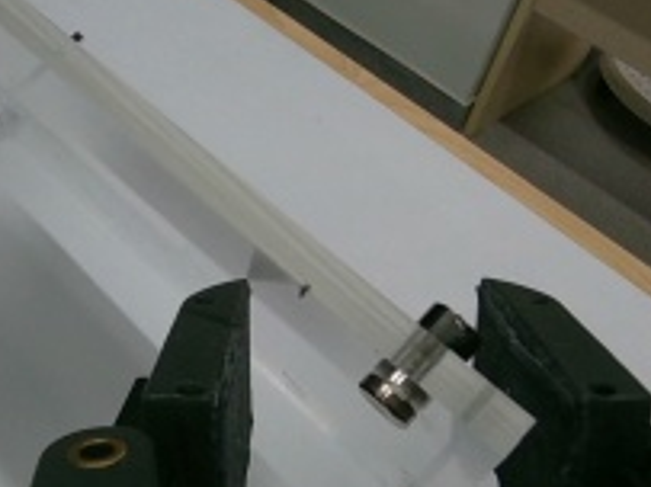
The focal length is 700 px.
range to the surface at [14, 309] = 12.3 inches
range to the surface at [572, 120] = 70.8 inches
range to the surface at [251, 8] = 23.5 inches
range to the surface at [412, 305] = 14.6 inches
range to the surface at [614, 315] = 15.9 inches
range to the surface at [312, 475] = 11.3 inches
